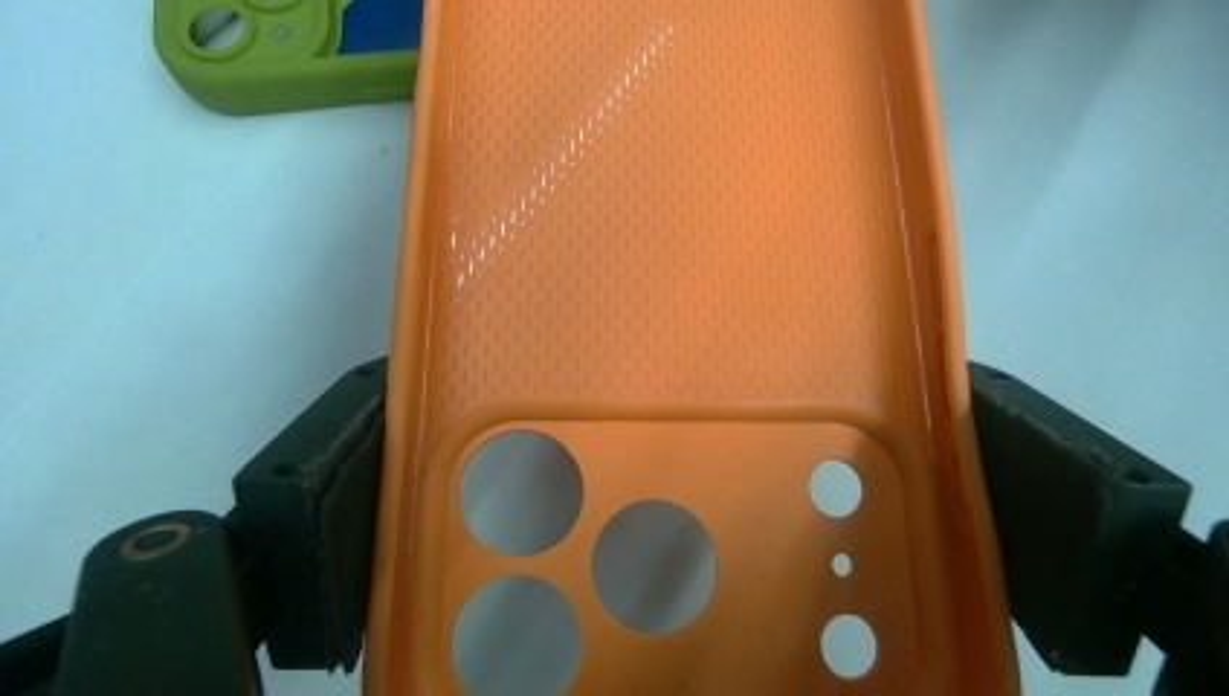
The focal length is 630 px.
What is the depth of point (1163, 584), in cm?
6.0
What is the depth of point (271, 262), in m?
0.148
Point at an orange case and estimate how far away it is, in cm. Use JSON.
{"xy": [679, 291], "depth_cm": 8.4}
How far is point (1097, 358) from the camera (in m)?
0.156
